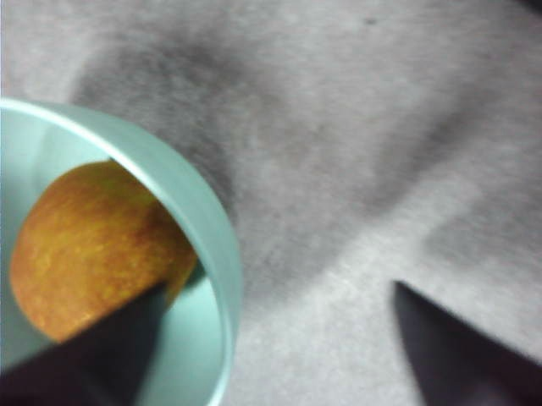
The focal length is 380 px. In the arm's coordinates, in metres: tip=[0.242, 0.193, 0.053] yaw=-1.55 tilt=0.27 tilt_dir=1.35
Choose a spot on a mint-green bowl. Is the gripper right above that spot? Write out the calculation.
Mint-green bowl: at (212, 245)
Going straight down, the gripper lands at: (298, 256)
Gap right in the image: about -0.011 m
Gap up in the image: about 0.025 m
Image right, in the arm's axes = (cos(yaw), sin(yaw)) = (cos(-1.55), sin(-1.55)) = (0.021, -1.000)
Image up, in the arm's axes = (-sin(yaw), cos(yaw)) = (1.000, 0.021)
Move = gap right * image right + gap up * image up = -0.011 * (0.021, -1.000) + 0.025 * (1.000, 0.021) = (0.025, 0.012) m
New position = tip + move = (0.242, 0.193) + (0.025, 0.012) = (0.267, 0.205) m
Length of the move = sqrt(0.025^2 + 0.012^2) = 0.028 m
Lined up (within 0.02 m)? 0.028 >= 0.02, so no
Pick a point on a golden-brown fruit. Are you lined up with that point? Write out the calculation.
Golden-brown fruit: at (85, 254)
Going straight down, the gripper lands at: (298, 256)
Gap right in the image: about -0.050 m
Gap up in the image: about 0.019 m
Image right, in the arm's axes = (cos(yaw), sin(yaw)) = (cos(-1.55), sin(-1.55)) = (0.021, -1.000)
Image up, in the arm's axes = (-sin(yaw), cos(yaw)) = (1.000, 0.021)
Move = gap right * image right + gap up * image up = -0.050 * (0.021, -1.000) + 0.019 * (1.000, 0.021) = (0.018, 0.050) m
New position = tip + move = (0.242, 0.193) + (0.018, 0.050) = (0.260, 0.243) m
Length of the move = sqrt(0.018^2 + 0.050^2) = 0.053 m
Lined up (within 0.02 m)? 0.053 >= 0.02, so no
